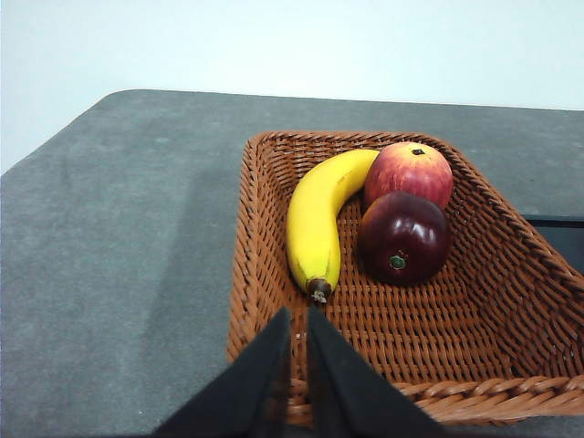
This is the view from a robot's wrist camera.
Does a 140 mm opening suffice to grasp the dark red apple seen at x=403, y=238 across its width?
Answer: Yes.
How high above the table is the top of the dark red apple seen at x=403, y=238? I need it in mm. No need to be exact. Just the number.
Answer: 68
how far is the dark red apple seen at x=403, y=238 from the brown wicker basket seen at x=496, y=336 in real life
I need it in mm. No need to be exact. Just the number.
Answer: 83
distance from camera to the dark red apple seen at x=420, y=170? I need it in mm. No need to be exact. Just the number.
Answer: 318
